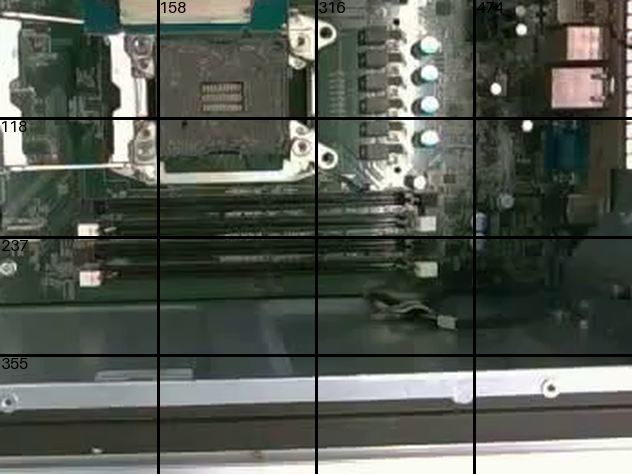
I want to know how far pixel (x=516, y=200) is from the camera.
about 13.5 inches
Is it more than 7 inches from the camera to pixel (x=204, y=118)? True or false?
true
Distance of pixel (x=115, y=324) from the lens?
about 11.4 inches
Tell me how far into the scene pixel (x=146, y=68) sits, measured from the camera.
about 12.1 inches
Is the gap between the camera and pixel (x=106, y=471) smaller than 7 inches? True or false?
false
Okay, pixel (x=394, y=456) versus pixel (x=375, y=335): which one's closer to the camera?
pixel (x=375, y=335)
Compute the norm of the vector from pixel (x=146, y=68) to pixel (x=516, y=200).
about 7.0 inches
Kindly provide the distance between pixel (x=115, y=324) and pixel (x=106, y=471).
about 4.1 inches
